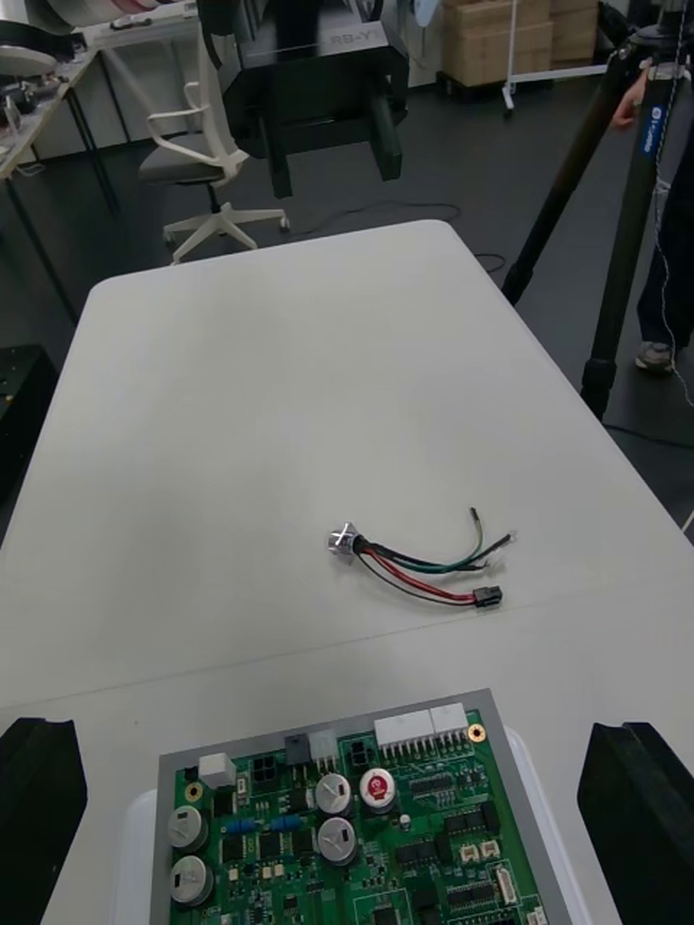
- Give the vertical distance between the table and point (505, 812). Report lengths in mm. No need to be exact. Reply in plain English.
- Its height is 147 millimetres.
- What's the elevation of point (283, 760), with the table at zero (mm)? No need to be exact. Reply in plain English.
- Its height is 149 millimetres.
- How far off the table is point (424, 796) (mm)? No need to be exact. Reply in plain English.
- Its height is 146 millimetres.
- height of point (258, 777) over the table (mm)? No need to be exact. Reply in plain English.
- It's 148 millimetres up.
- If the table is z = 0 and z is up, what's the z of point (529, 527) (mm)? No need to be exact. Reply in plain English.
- Its height is 0 millimetres.
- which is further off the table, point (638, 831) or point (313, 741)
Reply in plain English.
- Point (638, 831) is higher.
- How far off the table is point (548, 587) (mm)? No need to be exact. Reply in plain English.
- It's 0 millimetres up.
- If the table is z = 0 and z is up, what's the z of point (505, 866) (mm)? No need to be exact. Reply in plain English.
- It's 148 millimetres up.
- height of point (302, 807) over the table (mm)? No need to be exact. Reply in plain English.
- It's 150 millimetres up.
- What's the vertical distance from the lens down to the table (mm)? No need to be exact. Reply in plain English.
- The camera is at 472 millimetres.
